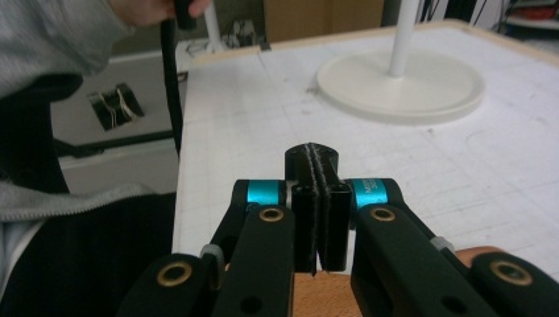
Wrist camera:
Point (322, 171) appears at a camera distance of 0.09 m.
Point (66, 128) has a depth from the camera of 1.60 m.
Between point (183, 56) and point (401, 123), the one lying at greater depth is point (183, 56).
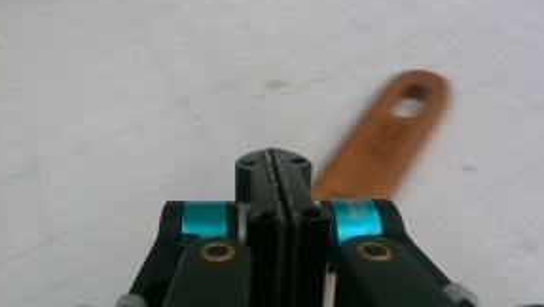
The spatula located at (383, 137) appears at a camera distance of 0.16 m.
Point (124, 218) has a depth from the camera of 0.15 m.
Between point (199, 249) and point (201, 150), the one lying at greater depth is point (201, 150).
